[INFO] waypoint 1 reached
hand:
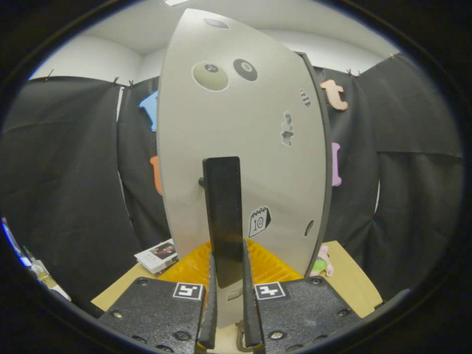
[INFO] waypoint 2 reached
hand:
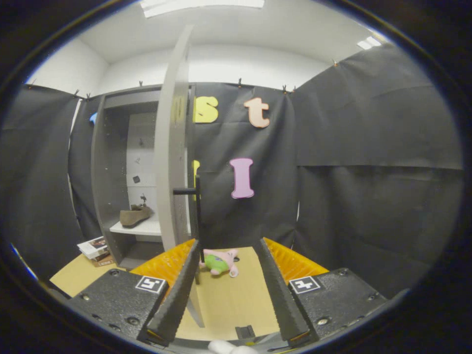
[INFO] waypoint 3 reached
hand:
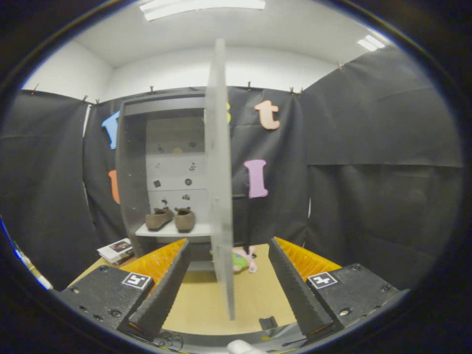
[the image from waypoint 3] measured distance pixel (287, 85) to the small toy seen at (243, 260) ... 1.592m
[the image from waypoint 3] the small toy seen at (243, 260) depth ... 0.717m
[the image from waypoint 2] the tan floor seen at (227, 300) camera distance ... 0.453m
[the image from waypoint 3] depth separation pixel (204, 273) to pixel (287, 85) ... 0.507m
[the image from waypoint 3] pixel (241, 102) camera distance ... 1.098m
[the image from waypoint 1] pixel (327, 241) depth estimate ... 0.814m
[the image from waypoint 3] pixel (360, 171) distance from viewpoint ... 0.672m
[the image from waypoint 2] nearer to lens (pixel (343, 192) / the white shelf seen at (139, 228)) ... The white shelf seen at (139, 228)
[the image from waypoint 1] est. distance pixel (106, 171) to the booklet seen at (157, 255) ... 0.685m
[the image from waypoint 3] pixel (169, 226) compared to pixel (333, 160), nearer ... Pixel (169, 226)
